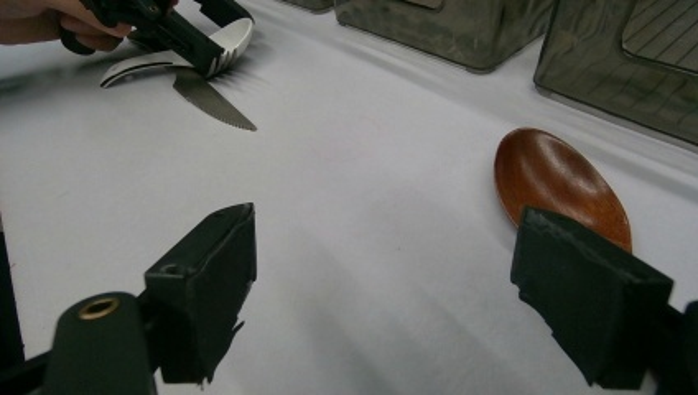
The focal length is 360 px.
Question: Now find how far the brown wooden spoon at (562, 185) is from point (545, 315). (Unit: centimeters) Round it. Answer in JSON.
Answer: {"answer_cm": 7}

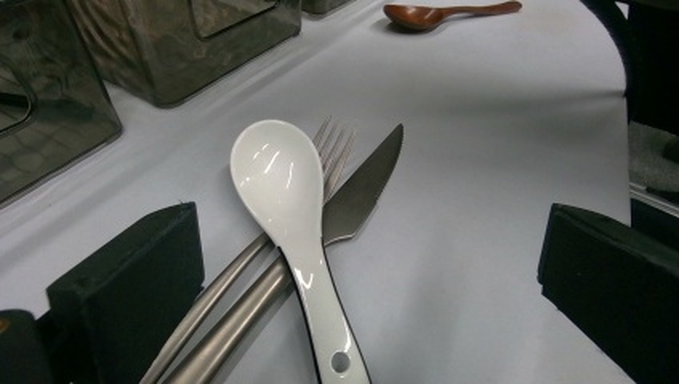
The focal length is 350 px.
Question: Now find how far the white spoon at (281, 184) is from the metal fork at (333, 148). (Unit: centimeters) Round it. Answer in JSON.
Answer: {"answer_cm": 5}

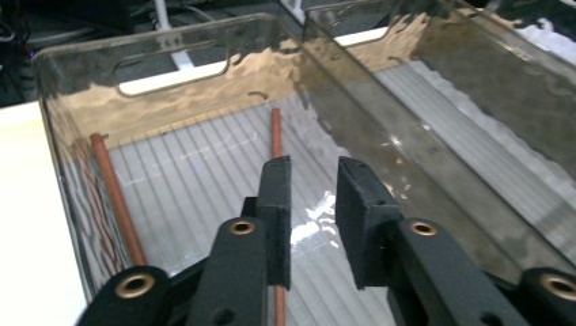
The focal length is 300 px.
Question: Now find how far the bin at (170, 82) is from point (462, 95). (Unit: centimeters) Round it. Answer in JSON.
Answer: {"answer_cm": 29}

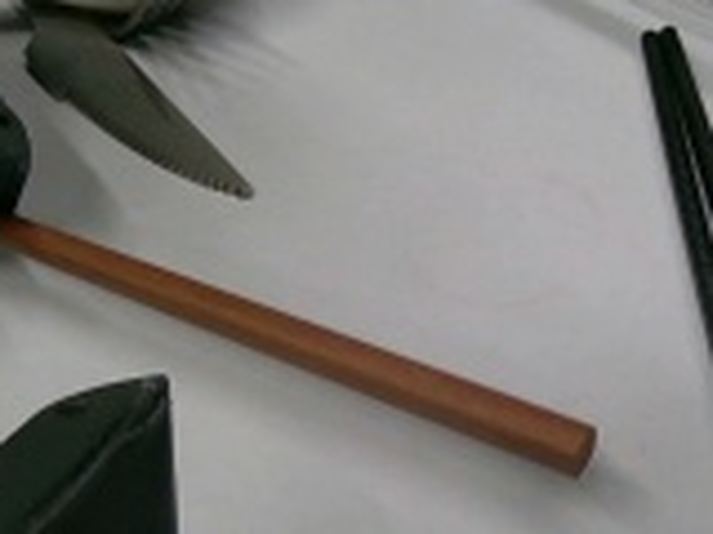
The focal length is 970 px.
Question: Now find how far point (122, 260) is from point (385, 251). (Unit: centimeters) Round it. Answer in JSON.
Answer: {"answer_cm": 5}

